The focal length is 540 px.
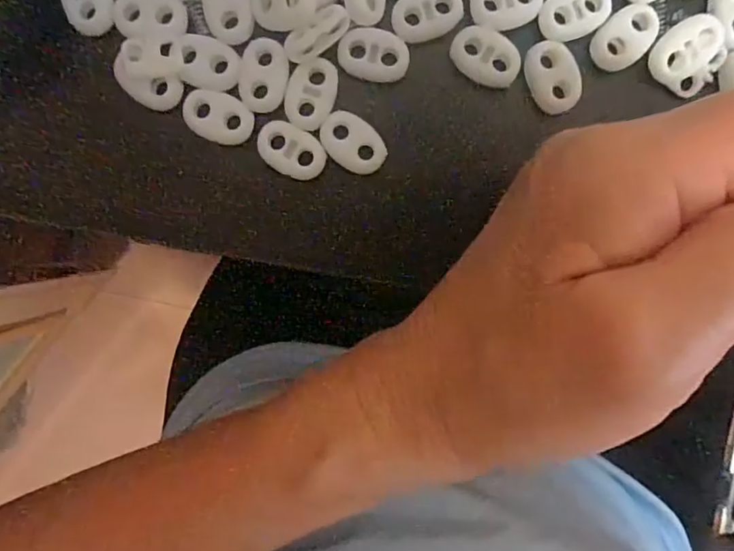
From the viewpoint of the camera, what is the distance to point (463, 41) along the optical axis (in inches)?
6.60

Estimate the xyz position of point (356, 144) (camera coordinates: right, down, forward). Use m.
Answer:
(-0.003, -0.042, 0.171)

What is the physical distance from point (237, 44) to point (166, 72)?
2.4 cm

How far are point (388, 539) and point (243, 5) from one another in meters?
0.201

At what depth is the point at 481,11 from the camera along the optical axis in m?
0.168

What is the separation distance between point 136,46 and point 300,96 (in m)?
0.051

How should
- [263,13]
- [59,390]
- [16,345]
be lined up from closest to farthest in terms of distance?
[263,13] → [16,345] → [59,390]

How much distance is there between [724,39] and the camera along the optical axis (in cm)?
16.6

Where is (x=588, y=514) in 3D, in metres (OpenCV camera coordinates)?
(0.102, 0.110, 0.246)

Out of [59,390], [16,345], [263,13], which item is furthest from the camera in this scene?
[59,390]

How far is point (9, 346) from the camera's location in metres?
0.716

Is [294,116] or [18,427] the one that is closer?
[294,116]

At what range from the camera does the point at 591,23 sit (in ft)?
0.554

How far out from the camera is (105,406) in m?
0.880

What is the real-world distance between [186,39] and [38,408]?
817 mm

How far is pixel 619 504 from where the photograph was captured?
0.280m

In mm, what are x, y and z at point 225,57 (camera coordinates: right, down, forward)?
(-44, -68, 168)

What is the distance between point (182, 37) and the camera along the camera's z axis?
16.6 cm

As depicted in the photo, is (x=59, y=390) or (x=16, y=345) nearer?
(x=16, y=345)

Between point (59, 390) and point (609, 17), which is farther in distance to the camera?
point (59, 390)

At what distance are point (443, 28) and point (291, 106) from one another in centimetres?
5.4

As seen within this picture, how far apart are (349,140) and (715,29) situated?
11.7 cm

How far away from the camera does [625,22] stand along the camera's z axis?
168 mm
